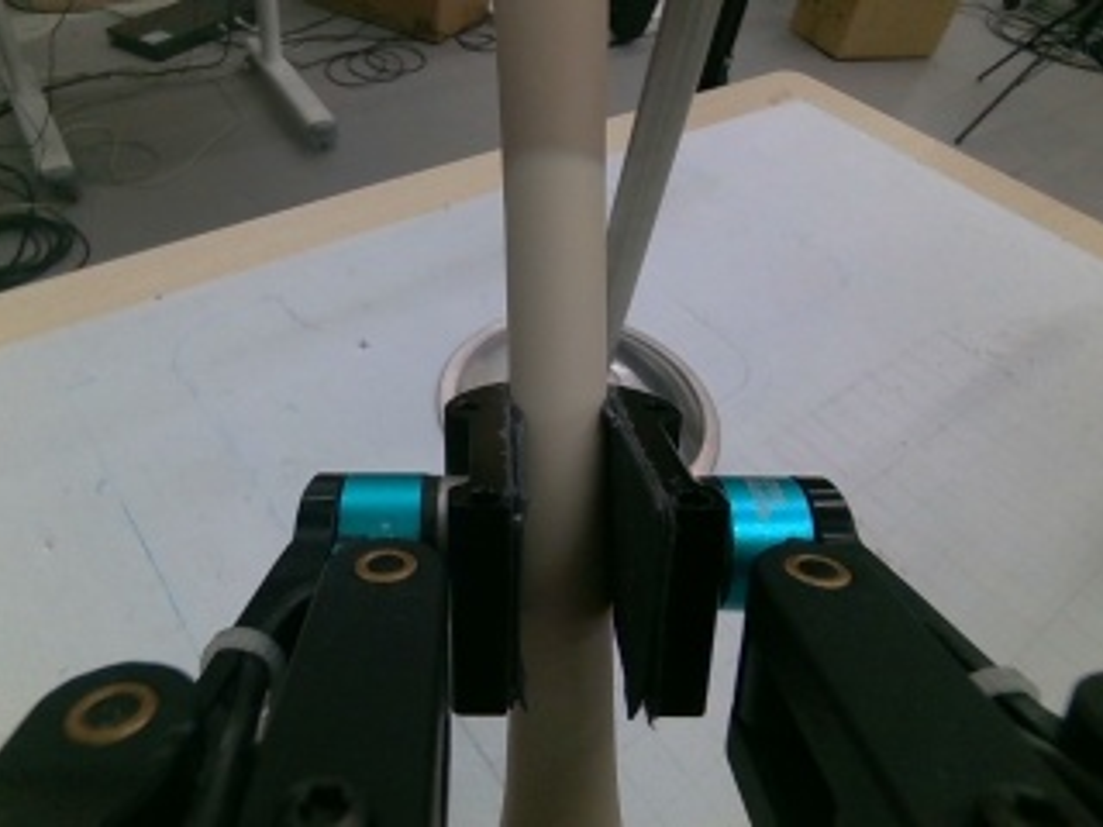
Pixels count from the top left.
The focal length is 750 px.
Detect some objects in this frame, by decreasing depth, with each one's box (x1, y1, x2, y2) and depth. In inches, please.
white metal table leg: [248, 0, 338, 148]; 69.1 in
grey metal pole: [607, 0, 724, 355]; 12.7 in

